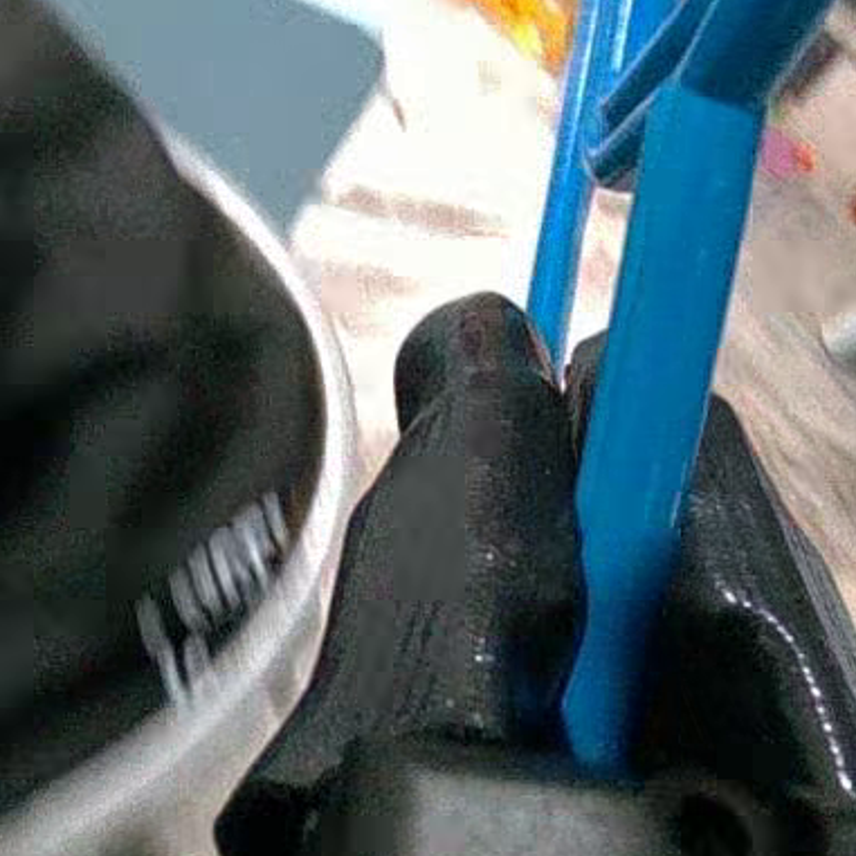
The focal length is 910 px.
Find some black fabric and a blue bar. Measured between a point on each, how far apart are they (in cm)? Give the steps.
Black fabric: pixel (28, 371), depth ~ 22.1 cm
Blue bar: pixel (693, 192), depth ~ 6.2 cm
Offset across the image ~ 12.4 cm
Depth offset = 22.1 - 6.2 = 15.9 cm
Straight-line distance = sqrt(offset across the image**2 + depth offset**2) = sqrt(12.4**2 + 15.9**2) = 20.2 cm
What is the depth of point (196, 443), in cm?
26.1
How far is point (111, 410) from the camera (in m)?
0.242
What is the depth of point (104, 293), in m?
0.251
